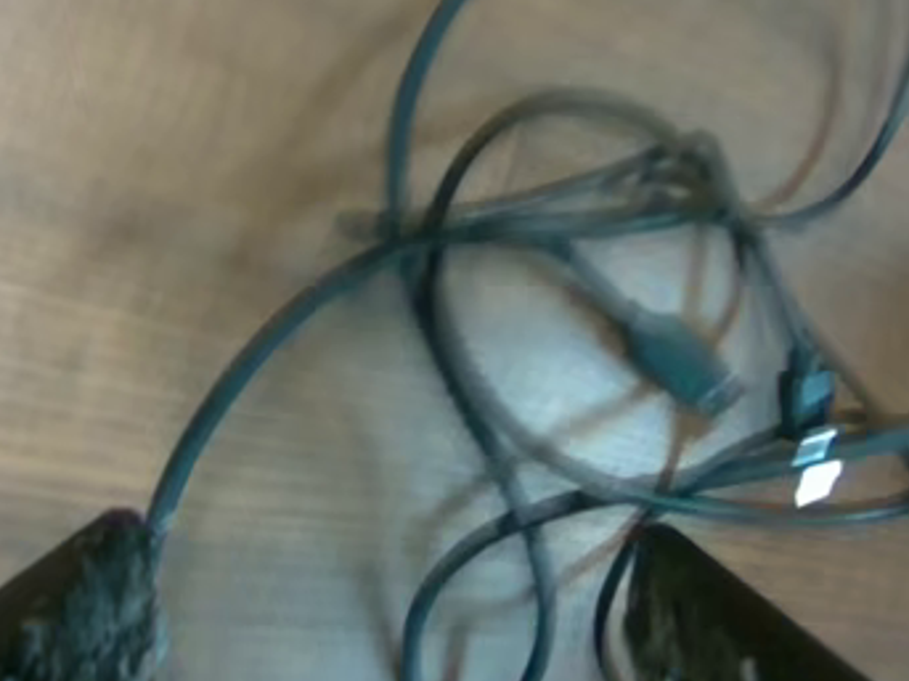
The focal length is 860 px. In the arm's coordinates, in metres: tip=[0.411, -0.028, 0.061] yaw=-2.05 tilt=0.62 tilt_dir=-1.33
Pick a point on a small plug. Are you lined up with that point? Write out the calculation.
Small plug: pixel (674, 356)
Going straight down, the gripper lands at: (207, 412)
Gap right in the image ≈ 0.123 m
Gap up in the image ≈ 0.001 m
Image right, in the arm's axes = (cos(yaw), sin(yaw)) = (cos(-2.05), sin(-2.05)) = (-0.461, -0.887)
Image up, in the arm's axes = (-sin(yaw), cos(yaw)) = (0.887, -0.461)
Move = gap right · image right + gap up · image up = 0.123 · (-0.461, -0.887) + 0.001 · (0.887, -0.461) = (-0.056, -0.110) m
New position = tip + move = (0.411, -0.028) + (-0.056, -0.110) = (0.355, -0.138) m
Length of the move = √((-0.056)² + (-0.110)²) = 0.123 m
Lined up (within 0.02 m)? 0.123 ≥ 0.02, so no
